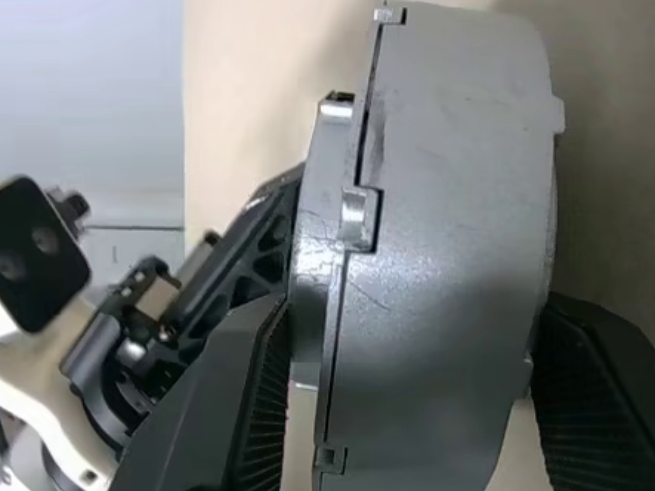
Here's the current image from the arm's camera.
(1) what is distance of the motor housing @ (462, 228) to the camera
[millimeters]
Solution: 78 mm
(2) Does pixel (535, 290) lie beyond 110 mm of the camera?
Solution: No
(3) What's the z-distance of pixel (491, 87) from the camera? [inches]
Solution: 3.3 in
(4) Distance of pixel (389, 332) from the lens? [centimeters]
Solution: 8.2 cm
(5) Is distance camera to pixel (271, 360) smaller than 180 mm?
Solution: Yes
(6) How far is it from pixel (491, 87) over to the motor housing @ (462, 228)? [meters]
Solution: 0.023 m
